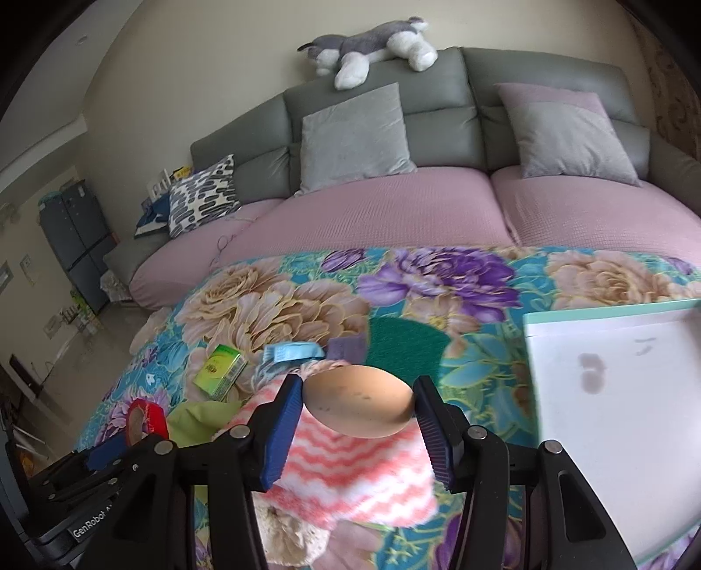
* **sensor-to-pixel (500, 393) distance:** 0.193 metres.
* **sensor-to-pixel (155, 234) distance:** 1.103 metres.
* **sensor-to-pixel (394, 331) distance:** 0.226 metres.
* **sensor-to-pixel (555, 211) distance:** 0.388 metres.
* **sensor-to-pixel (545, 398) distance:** 0.172 metres.
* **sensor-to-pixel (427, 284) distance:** 0.323 metres.
